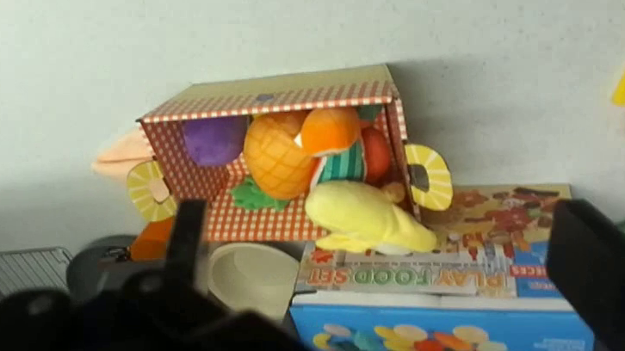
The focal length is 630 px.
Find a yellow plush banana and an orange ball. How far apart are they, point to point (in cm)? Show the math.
Yellow plush banana: at (365, 217), depth ≈ 60.4 cm
Orange ball: at (331, 129), depth ≈ 59.4 cm
Difference across the image ≈ 9.0 cm
Depth difference = 60.4 - 59.4 = 1.0 cm
Straight-line distance = √(difference across the image² + depth difference²) = √(9.0² + 1.0²) = 9.1 cm
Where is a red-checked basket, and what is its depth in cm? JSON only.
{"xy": [266, 93], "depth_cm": 65.2}
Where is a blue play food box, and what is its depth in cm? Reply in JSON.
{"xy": [447, 322], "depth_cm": 62.6}
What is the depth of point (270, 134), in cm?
63.6
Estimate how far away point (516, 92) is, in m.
0.646
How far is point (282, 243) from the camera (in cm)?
85.6
